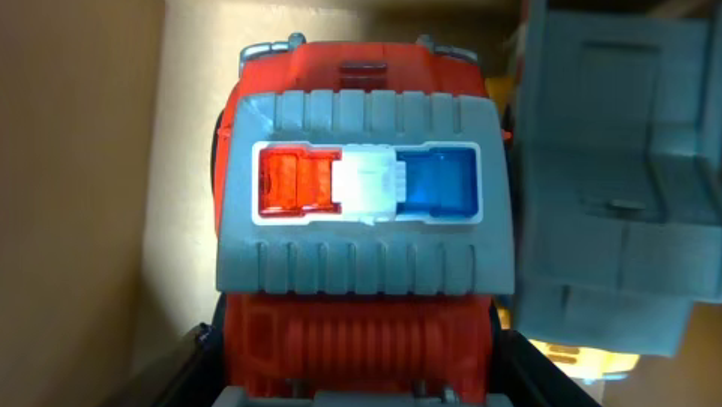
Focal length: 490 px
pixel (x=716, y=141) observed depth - 4 inches.
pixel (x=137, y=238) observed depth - 7 inches.
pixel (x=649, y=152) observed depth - 4 inches.
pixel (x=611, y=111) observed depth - 4 inches.
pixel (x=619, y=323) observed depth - 4 inches.
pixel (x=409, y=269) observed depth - 3 inches.
